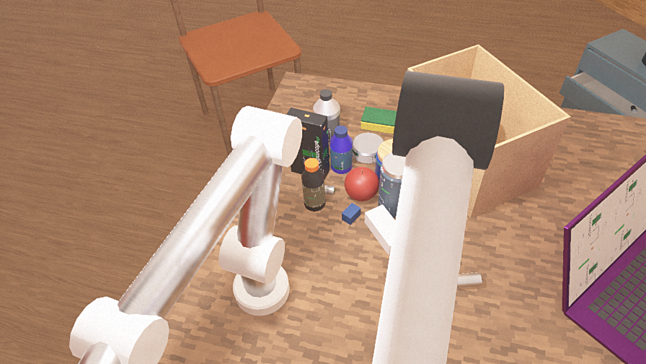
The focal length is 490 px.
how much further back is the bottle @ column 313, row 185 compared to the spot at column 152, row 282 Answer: About 400 mm.
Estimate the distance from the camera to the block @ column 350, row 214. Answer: About 1095 mm.
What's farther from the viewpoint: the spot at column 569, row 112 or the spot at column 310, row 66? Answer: The spot at column 310, row 66.
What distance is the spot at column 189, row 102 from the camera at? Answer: About 2600 mm.
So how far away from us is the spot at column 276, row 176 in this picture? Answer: About 829 mm.
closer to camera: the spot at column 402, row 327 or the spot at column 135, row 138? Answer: The spot at column 402, row 327.
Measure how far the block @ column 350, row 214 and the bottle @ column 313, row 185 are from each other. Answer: About 109 mm.
